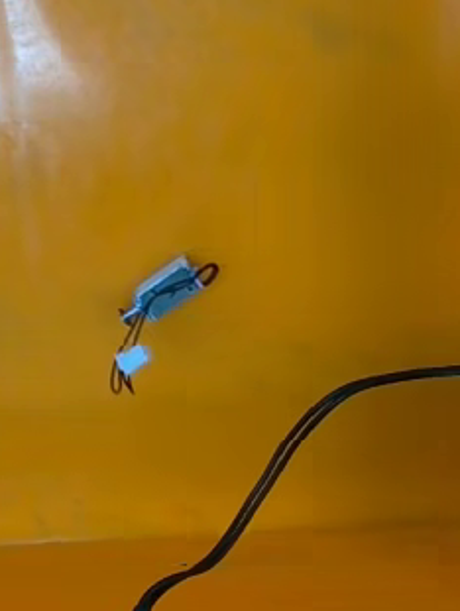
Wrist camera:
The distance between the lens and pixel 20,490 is 27.0 cm.
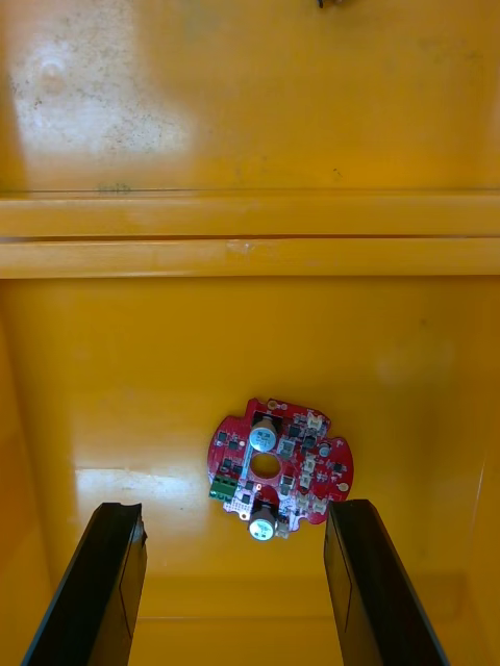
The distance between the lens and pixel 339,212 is 16.0 cm.
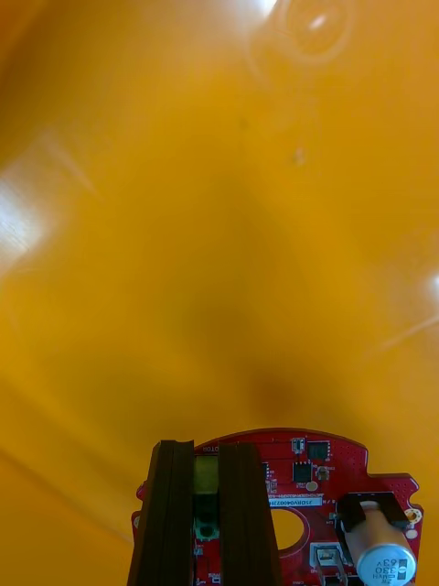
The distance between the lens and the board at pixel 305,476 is 11.2 cm.
